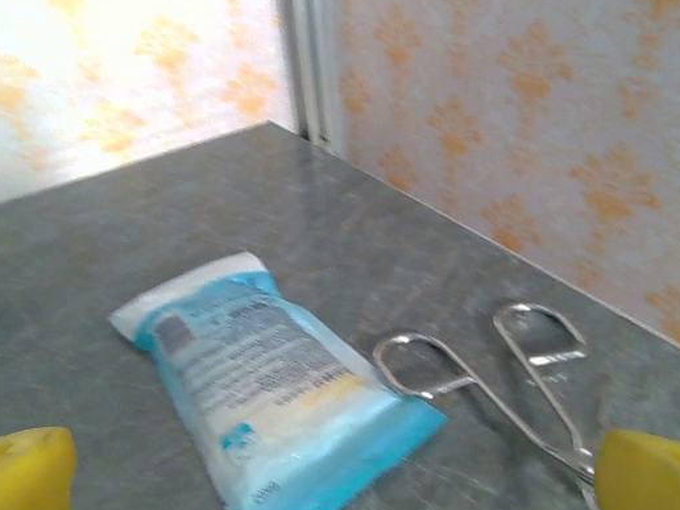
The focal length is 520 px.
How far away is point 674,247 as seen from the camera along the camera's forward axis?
297mm

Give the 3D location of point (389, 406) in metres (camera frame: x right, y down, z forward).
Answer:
(0.022, 0.067, 0.228)

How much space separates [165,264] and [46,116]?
21.2 centimetres

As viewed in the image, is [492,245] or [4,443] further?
[492,245]

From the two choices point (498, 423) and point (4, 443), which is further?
point (498, 423)

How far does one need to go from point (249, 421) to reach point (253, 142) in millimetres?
353

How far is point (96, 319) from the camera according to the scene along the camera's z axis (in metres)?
0.31

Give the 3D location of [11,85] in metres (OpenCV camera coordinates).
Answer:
(-0.274, -0.142, 0.425)

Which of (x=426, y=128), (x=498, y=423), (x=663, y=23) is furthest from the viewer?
(x=426, y=128)

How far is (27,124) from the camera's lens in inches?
17.45

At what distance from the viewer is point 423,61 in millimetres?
419

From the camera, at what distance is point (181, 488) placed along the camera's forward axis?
0.21 m

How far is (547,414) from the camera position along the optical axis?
8.96 inches

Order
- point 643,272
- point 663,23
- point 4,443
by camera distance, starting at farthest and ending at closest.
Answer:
point 643,272
point 663,23
point 4,443

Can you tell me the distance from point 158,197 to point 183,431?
255 mm

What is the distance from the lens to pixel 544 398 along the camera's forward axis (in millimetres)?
234

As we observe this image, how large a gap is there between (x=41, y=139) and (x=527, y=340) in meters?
0.43

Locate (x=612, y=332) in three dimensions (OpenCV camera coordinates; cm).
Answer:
(14.2, 4.0, 26.7)

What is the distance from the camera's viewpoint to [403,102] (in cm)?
46.2

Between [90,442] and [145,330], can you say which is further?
[145,330]

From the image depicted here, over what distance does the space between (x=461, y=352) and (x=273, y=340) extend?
96 mm

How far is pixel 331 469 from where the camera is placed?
8.14 inches

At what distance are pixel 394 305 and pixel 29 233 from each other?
11.77 inches
